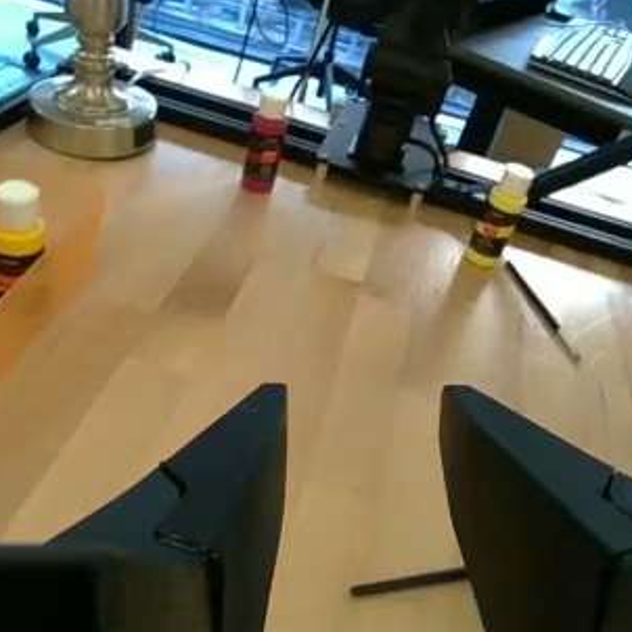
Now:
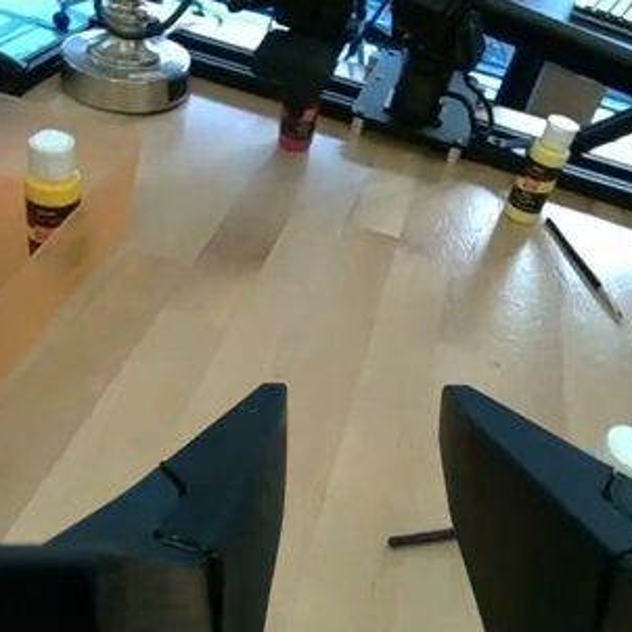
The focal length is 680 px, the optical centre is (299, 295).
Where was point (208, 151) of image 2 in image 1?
[173, 197]
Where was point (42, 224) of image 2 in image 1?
[5, 273]
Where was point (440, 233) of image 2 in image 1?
[403, 278]
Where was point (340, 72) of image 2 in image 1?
[304, 118]
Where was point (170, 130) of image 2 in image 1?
[135, 176]
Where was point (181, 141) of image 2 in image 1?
[146, 186]
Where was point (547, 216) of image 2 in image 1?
[507, 259]
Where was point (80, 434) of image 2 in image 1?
[39, 487]
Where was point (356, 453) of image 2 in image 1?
[319, 501]
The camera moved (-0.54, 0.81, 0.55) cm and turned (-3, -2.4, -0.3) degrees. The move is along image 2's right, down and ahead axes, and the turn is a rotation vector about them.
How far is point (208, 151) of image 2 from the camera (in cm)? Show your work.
In image 1: (173, 197)
Lens distortion: small
Corrected for the turn = (173, 197) rotated by (3, 2.4, 0.3) degrees = (202, 161)
Shift in y = 161 - 151 = 10 px
Pixels from centre = 161 - 295 = -134 px
Depth = (focal length · move down - pixels from centre · move ahead) / shift = (680 · 0.81 - (-134) · 0.55) / 10 = (550.8 - (-73.7)) / 10 = 624.5 / 10 = 62.5 cm
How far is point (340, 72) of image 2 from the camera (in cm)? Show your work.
In image 1: (304, 118)
Lens distortion: small
Corrected for the turn = (304, 118) rotated by (3, 2.4, 0.3) degrees = (334, 79)
Shift in y = 79 - 72 = 7 px, too small to triangulate
Estimated depth ≈ 78.4 cm
